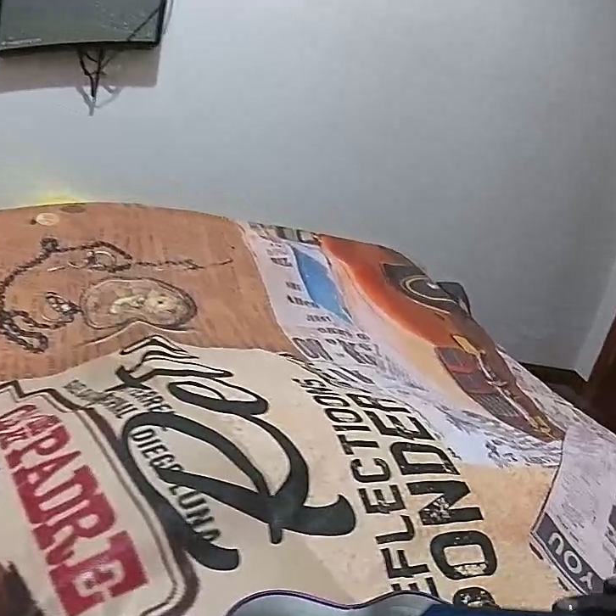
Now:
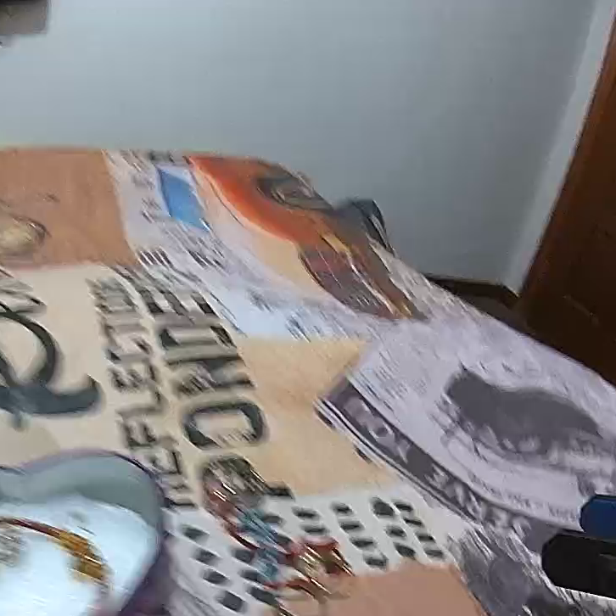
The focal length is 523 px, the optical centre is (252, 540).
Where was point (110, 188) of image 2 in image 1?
[251, 264]
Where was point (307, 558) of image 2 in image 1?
out of view
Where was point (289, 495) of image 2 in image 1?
out of view
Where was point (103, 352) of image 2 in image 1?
[350, 470]
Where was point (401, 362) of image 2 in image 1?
[577, 492]
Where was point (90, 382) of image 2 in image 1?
[342, 501]
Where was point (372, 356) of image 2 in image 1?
[558, 487]
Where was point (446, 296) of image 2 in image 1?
[566, 405]
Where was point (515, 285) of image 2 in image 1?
[585, 371]
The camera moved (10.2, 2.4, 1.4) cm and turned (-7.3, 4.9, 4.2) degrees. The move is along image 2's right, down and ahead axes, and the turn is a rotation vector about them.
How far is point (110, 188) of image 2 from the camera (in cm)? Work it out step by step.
Match in image 1: (251, 264)
Lens distortion: too large to triangulate
Depth by eye ≈ 55.0 cm
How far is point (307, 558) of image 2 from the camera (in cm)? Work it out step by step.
Match in image 1: out of view, so can't triangulate
Depth by eye ≈ 22.2 cm
